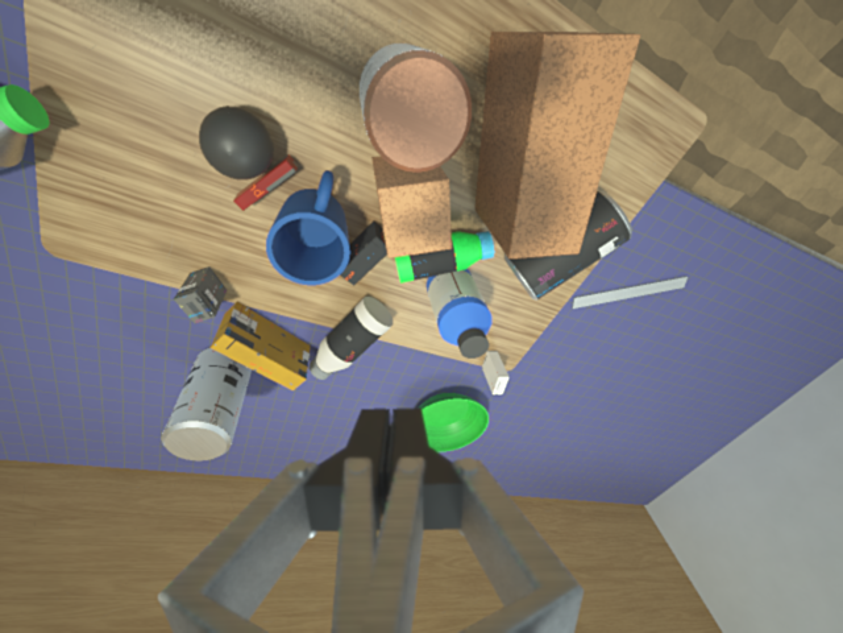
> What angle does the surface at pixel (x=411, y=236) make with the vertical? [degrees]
90°
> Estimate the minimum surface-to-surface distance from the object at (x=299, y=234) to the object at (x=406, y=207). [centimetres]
3.3 centimetres
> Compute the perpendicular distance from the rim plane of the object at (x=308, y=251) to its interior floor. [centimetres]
6.4 centimetres
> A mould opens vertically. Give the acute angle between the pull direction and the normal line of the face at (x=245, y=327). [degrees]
90°
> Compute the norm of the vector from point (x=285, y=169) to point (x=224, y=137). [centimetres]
5.8 centimetres
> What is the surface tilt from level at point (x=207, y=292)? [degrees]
90°
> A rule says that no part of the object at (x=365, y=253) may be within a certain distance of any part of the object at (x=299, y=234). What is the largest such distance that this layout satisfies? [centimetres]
1.0 centimetres
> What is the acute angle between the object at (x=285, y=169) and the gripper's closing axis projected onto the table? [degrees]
31°
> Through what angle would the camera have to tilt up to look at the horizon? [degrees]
52°
